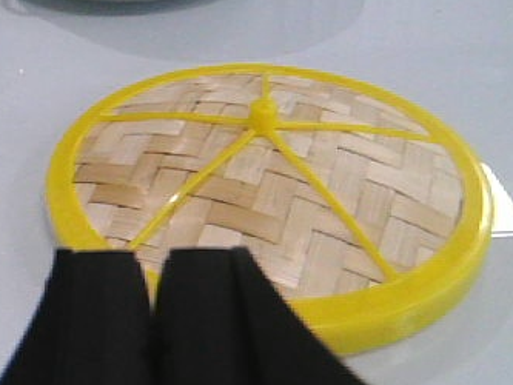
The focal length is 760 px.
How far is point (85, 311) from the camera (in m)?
0.097
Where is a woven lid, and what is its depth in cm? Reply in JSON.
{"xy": [356, 202], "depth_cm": 34.1}
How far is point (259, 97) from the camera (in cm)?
41.1
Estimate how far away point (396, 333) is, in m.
0.307
